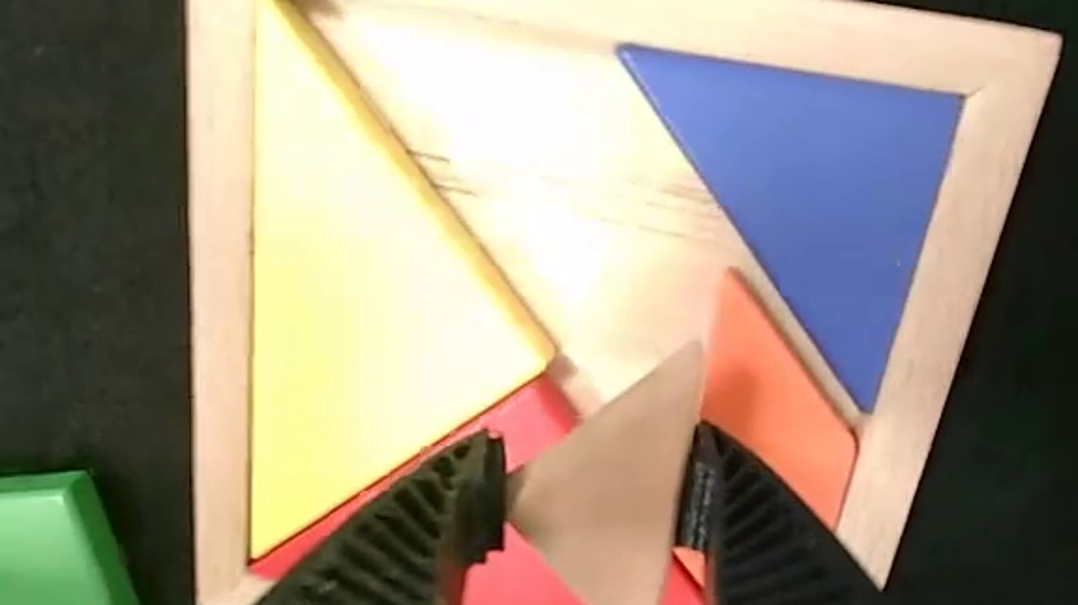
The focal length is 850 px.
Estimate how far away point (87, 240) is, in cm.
15.2
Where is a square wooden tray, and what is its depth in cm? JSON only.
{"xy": [220, 283], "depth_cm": 14.8}
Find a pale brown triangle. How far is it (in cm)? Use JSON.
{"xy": [617, 487], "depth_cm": 11.8}
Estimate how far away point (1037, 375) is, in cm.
13.8
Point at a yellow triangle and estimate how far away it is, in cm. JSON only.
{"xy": [359, 302], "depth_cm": 14.5}
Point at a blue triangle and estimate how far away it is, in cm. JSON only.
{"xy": [825, 186], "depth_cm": 12.7}
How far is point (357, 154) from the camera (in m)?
0.137
